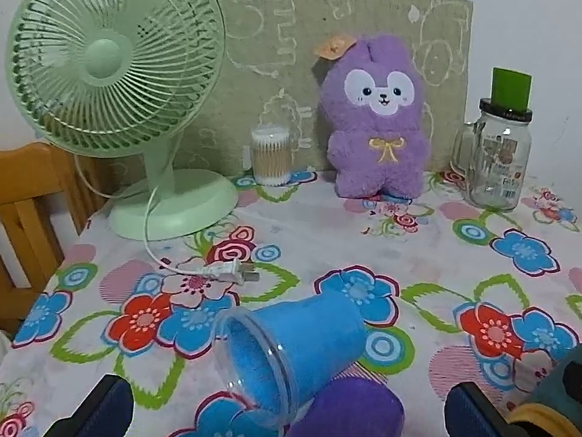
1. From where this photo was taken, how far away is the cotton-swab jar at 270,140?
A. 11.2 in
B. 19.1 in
B. 19.1 in
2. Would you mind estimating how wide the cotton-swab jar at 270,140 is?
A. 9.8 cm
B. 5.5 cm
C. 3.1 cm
B. 5.5 cm
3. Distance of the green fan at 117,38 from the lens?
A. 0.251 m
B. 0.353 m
A. 0.251 m
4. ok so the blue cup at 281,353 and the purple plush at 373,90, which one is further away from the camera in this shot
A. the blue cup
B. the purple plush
B. the purple plush
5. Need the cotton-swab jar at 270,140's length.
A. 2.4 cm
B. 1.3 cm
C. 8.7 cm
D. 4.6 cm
C. 8.7 cm
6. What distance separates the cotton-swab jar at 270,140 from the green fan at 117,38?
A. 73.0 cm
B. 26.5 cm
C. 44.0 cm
B. 26.5 cm
